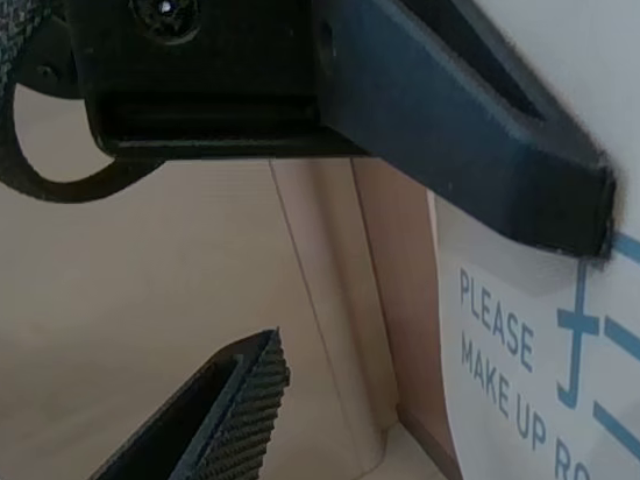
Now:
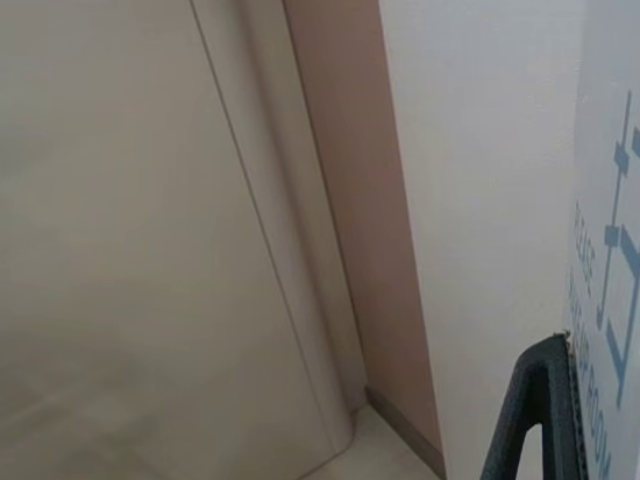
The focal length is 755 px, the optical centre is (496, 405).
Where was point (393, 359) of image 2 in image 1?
[424, 380]
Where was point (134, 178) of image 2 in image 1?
[173, 201]
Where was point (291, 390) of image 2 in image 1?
[322, 409]
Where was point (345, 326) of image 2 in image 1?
[377, 346]
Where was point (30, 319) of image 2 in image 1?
[69, 337]
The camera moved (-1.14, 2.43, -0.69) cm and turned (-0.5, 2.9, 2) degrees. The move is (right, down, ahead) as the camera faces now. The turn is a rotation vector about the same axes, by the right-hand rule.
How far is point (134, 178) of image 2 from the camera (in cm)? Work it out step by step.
Same point in image 1: (173, 201)
Lens distortion: small
Without the rotation = (173, 201) rotated by (0.5, -2.9, -2) degrees = (119, 201)
Parallax in y = 201 - 178 = 23 px
Pixels from centre = 201 - 405 = -204 px
Depth = (focal length * move down - pixels from centre * move ahead) / parallax = (755 * 2.43 - (-204) * (-0.69)) / 23 = (1834.65 - 140.76) / 23 = 1693.89 / 23 = 73.6 cm
